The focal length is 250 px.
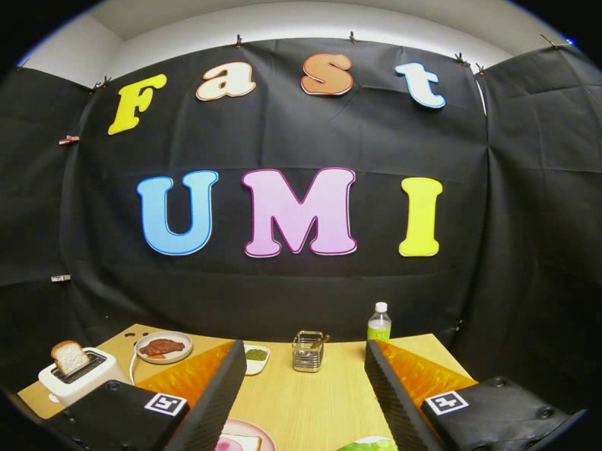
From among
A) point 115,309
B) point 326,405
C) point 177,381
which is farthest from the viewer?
point 115,309

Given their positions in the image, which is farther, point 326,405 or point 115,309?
point 115,309

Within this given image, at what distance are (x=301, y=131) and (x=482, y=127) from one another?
817mm

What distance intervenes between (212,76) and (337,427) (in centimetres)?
137.0

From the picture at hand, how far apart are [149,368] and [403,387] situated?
2.512 ft

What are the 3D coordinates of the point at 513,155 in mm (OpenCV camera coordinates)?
(846, -352, 693)

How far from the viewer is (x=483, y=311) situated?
2.481 ft

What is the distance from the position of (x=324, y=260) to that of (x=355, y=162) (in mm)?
398

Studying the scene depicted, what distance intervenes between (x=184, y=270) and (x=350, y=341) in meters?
0.672

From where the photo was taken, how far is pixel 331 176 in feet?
2.645

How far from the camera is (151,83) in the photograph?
0.836 m

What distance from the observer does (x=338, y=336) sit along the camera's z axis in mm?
808

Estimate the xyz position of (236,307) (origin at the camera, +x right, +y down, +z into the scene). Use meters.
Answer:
(-0.228, 0.324, 0.809)

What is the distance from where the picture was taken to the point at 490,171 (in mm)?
804

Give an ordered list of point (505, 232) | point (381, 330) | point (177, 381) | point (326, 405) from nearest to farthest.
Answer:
1. point (177, 381)
2. point (326, 405)
3. point (381, 330)
4. point (505, 232)

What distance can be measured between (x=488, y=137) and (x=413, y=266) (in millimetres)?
770

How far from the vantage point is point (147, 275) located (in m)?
0.815

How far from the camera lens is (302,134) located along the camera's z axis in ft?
2.677

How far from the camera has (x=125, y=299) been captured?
830mm

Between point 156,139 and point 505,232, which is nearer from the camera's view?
point 505,232

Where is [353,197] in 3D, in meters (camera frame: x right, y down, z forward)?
(0.172, -0.110, 0.811)

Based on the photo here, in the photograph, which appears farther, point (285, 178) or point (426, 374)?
point (285, 178)

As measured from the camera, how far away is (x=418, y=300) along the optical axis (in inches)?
32.32
